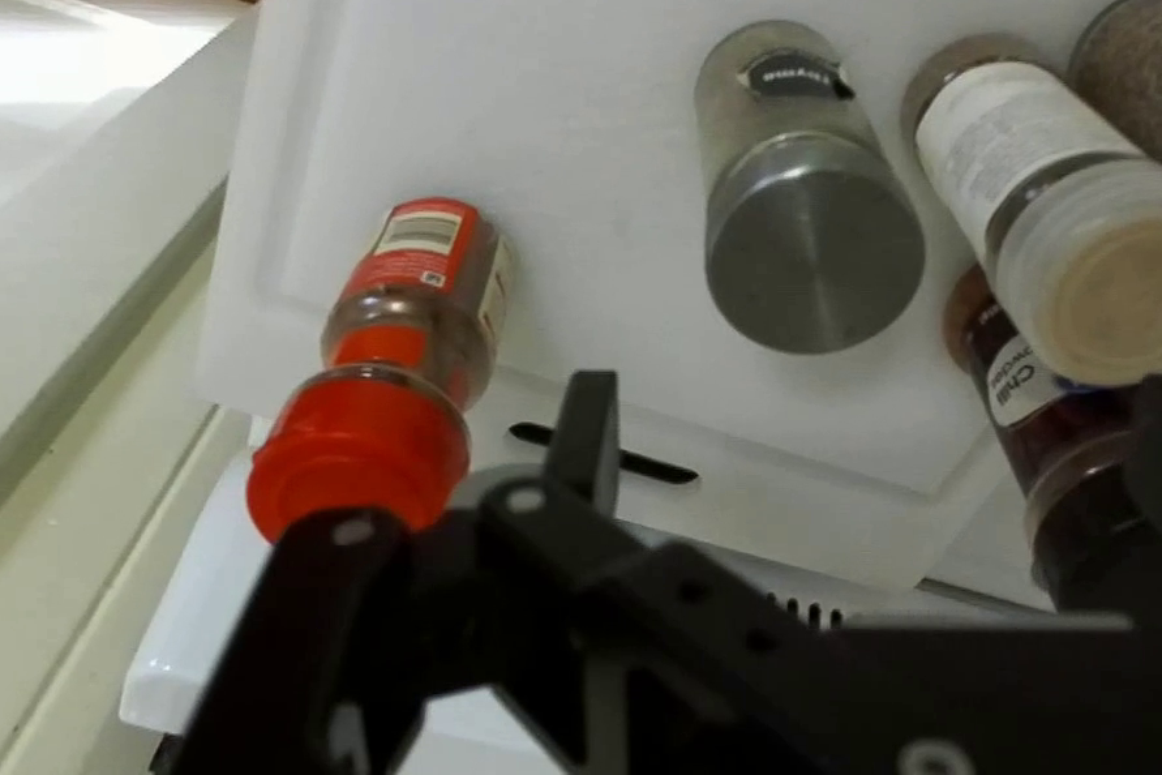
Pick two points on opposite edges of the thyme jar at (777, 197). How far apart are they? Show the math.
Actual size ~ 4.2 cm
Edge pixels: (705, 233), (881, 146)
Apparent size = sqrt((881 - 705)**2 + (233 - 146)**2) = 196 px
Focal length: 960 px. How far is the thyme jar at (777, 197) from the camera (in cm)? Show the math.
Distance from the camera = focal length * actual size / apparent size = 960 * 4.2 / 196 = 20.6 cm
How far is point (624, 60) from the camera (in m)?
0.266
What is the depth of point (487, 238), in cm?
27.8
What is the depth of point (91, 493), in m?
0.433
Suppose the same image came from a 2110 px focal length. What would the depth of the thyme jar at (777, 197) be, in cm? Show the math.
Distance from the camera = focal length * actual size / apparent size = 2110 * 4.2 / 196 = 45.2 cm
